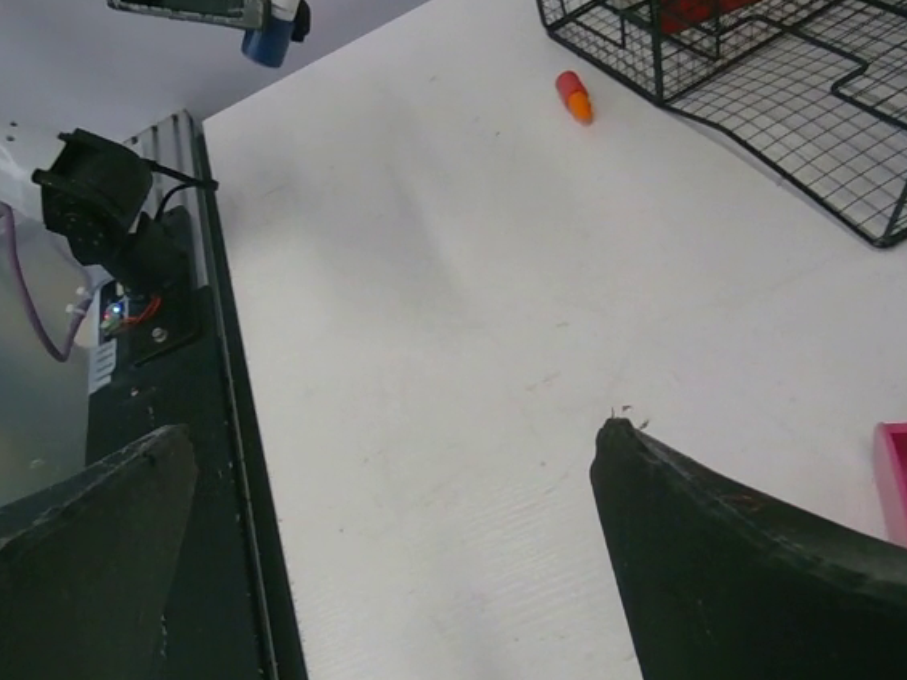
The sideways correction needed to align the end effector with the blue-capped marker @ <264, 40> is 6.2cm to the left.
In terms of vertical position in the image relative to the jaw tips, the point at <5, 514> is further down.
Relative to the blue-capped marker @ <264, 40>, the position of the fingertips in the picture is lower.
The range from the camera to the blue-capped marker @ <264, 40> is 32.0cm.
